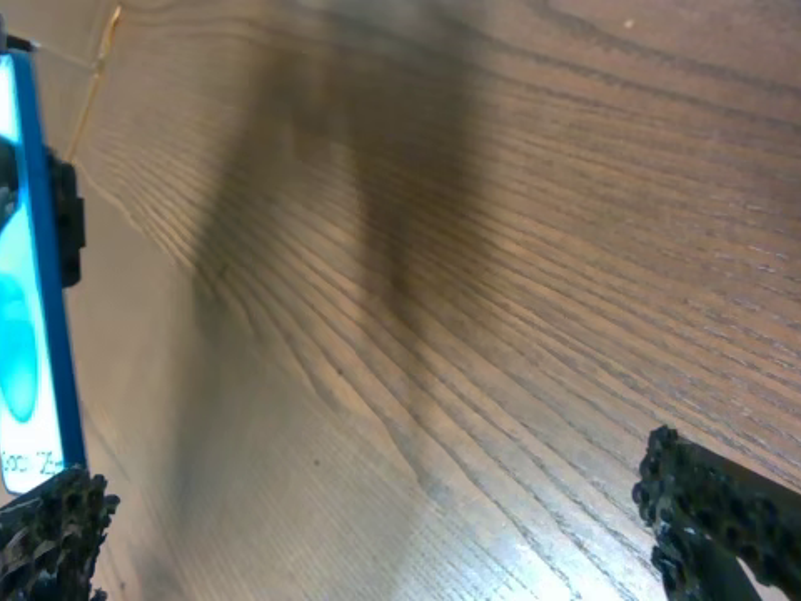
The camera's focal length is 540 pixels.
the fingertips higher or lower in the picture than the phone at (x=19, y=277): lower
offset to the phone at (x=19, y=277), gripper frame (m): left by 0.11, up by 0.00 and forward by 0.10
